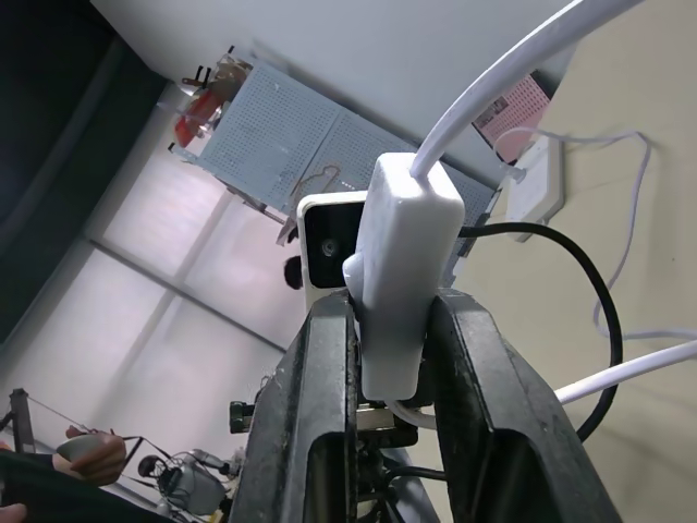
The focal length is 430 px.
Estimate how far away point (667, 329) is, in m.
0.29
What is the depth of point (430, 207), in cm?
7.9
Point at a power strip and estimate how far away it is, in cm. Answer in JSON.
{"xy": [536, 196], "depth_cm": 55.2}
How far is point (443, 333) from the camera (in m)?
0.08
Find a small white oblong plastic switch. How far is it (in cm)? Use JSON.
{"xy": [412, 218], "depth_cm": 8.0}
